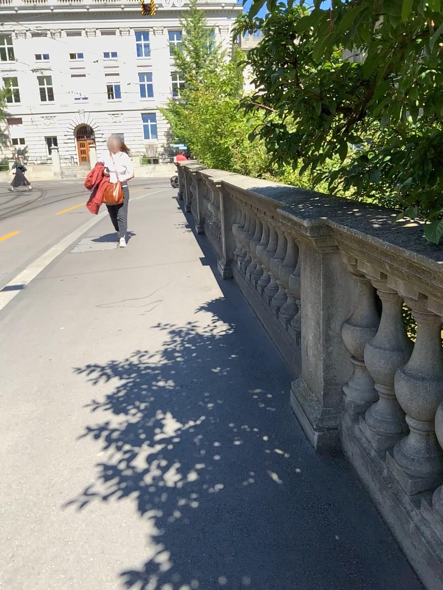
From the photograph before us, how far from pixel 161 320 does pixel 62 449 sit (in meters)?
1.83

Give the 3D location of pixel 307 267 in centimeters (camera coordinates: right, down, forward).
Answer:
(38, -12, 221)

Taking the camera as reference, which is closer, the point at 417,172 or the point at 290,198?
the point at 417,172

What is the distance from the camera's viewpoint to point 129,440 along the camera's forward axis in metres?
2.42

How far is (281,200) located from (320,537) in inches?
64.4

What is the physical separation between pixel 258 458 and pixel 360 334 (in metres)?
0.72

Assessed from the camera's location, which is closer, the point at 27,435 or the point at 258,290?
the point at 27,435

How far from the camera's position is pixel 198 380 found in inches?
118

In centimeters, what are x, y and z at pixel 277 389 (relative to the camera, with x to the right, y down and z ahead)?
(31, 55, 283)

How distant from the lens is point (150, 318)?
4.20 meters

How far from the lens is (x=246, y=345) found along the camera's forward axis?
11.4ft

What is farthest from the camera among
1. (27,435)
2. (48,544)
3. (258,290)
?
(258,290)

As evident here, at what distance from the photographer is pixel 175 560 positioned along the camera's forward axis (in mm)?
1687

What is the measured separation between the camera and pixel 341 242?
1837mm

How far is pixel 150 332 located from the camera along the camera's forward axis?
3875mm

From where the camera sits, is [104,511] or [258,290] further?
[258,290]

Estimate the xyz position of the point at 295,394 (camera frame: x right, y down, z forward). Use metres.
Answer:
(0.36, 0.50, 2.45)

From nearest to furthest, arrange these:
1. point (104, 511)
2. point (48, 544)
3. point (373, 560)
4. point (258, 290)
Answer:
point (373, 560) < point (48, 544) < point (104, 511) < point (258, 290)

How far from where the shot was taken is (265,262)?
12.2ft

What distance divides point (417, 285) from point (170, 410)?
1656 millimetres

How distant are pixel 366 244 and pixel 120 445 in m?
1.54

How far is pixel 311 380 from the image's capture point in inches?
89.9

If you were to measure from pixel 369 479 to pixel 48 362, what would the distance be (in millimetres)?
2361
